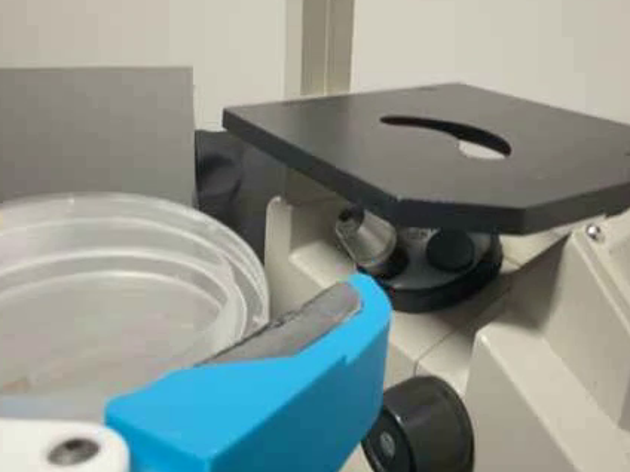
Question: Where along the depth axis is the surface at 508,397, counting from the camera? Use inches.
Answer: From the viewpoint of this photo, the surface at 508,397 is 9.5 inches away.

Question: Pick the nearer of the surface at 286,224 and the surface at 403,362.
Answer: Of the surface at 403,362 and the surface at 286,224, the one nearer the lens is the surface at 403,362.

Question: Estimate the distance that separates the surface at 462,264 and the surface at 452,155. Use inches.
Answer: Measured point to point, the surface at 462,264 and the surface at 452,155 are 2.2 inches apart.

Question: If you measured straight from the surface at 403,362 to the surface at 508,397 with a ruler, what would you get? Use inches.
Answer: Measured point to point, the surface at 403,362 and the surface at 508,397 are 2.3 inches apart.

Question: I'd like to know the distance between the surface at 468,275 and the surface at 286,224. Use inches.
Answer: The surface at 468,275 and the surface at 286,224 sit about 4.5 inches from each other.

